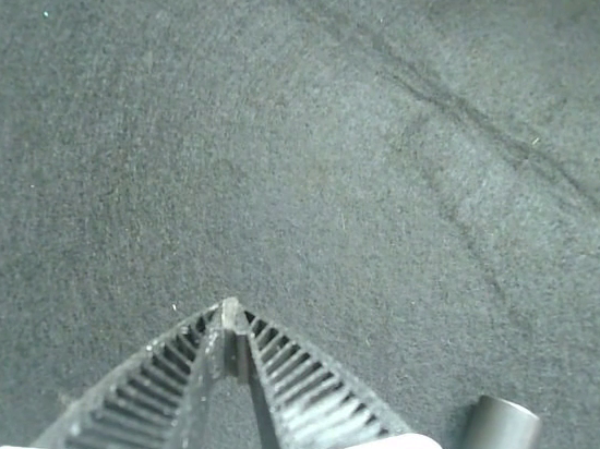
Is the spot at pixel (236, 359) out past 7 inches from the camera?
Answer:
no
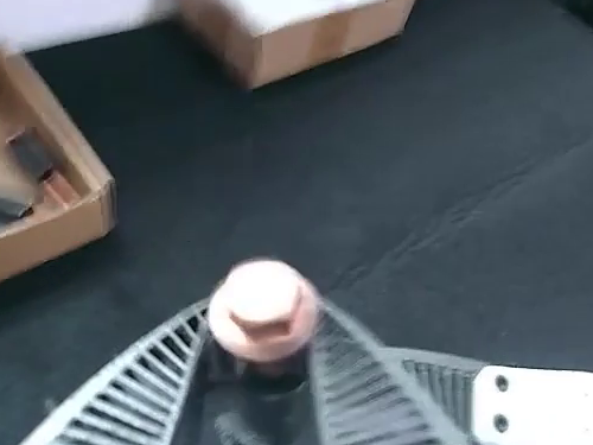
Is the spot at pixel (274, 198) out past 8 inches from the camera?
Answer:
yes
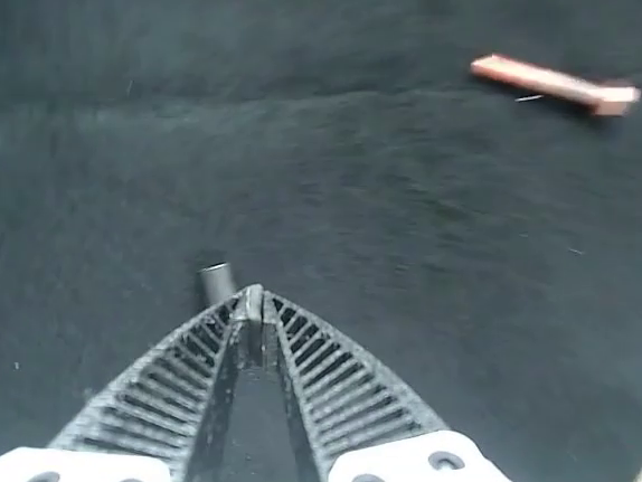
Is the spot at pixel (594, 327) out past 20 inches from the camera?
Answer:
no
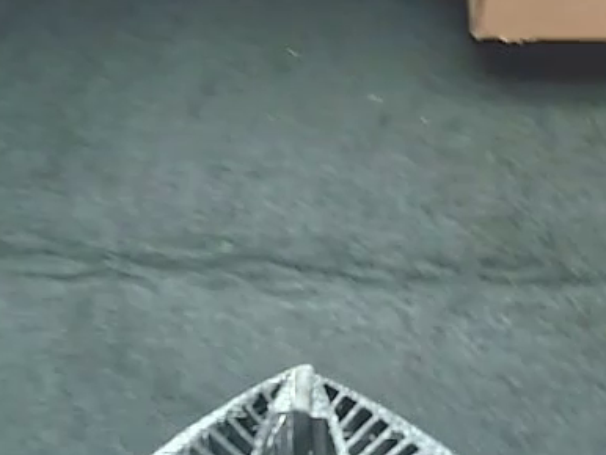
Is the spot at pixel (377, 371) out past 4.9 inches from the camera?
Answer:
yes
